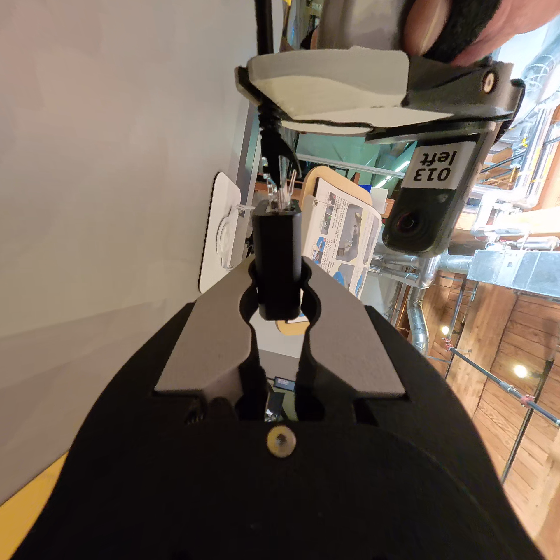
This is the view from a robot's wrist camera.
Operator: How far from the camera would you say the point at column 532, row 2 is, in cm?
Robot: 9.0
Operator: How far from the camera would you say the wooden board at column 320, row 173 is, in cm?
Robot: 43.8
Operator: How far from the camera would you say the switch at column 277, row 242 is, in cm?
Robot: 10.0
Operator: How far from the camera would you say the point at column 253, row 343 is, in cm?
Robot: 7.6
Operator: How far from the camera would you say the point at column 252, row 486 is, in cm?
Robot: 4.3
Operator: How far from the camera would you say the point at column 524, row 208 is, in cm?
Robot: 247.5
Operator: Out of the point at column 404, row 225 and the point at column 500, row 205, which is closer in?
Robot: point at column 404, row 225
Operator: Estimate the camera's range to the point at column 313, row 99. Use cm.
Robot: 8.6
